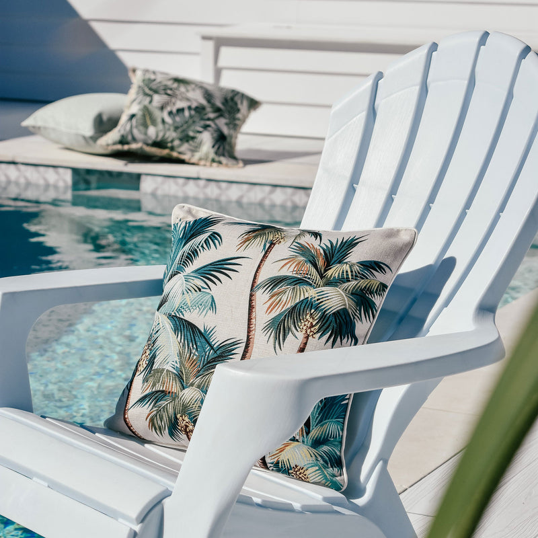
Subtracting the depth of the palm tree print cushion @ 256,321 from that of the pale green pillow @ 79,120 gives two hundred thirty centimetres.
Between pixel 491,425 and pixel 506,70, the one closer to the camera is pixel 491,425.
Looking through the camera, the chair backrest slat @ 438,126 is about one hundred ninety-four centimetres away.
The distance of the chair backrest slat @ 438,126 from the pale green pillow @ 79,120 is about two hundred thirty-four centimetres.
The z-distance from the camera to pixel 421,259 is one hundred eighty-eight centimetres.
